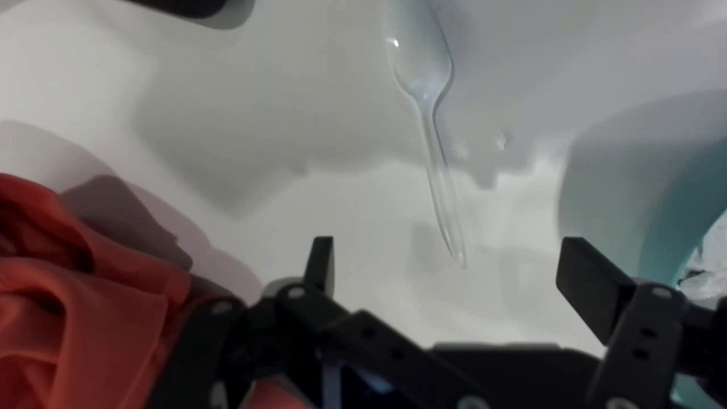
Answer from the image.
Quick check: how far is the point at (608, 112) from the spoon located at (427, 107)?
Estimated: 8.3cm.

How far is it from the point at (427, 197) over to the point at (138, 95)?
About 16.0cm.

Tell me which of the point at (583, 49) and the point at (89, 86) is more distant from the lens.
Farther: the point at (89, 86)

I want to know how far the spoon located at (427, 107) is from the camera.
I'd estimate 20.2cm.

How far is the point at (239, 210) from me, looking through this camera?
Somewhere near 23.5cm.

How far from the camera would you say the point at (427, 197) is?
21.9cm from the camera.

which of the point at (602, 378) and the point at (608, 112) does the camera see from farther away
Probably the point at (608, 112).

